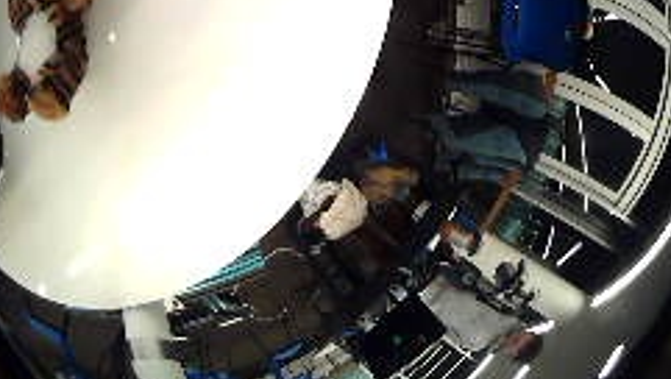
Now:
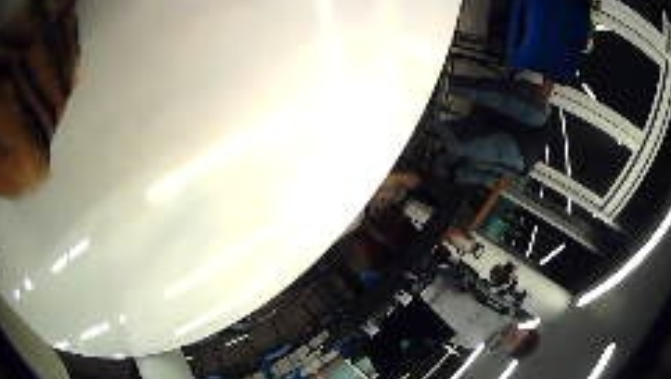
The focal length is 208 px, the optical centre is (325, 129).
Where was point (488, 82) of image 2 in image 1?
[484, 74]
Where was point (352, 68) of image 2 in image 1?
[263, 58]
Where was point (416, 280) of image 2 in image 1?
[410, 274]
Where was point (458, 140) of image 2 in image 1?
[455, 135]
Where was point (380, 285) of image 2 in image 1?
[375, 280]
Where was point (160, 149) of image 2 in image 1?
[135, 113]
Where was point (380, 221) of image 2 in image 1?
[385, 220]
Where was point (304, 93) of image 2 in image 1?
[224, 78]
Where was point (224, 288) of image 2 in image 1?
[186, 236]
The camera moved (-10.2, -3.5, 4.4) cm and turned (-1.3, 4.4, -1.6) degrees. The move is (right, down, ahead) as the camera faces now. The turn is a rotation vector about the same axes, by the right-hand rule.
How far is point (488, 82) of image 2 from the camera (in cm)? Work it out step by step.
In image 1: (484, 74)
Lens distortion: too large to triangulate
Depth ≈ 101.2 cm
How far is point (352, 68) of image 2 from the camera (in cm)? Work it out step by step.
In image 1: (263, 58)
Lens distortion: small
Without the rotation = (263, 58) rotated by (1.3, -4.4, 1.6) degrees = (247, 49)
Disparity in x = 247 − 352 = -105 px
Pixels from centre = 247 − 325 = -78 px
Depth = (focal length × move right − pixels from centre × move ahead) / disparity = (208 × (-10.2) − (-78) × 4.4) / (-105) = (-2121.6 − (-343.2)) / (-105) = -1778.4 / (-105) = 16.9 cm
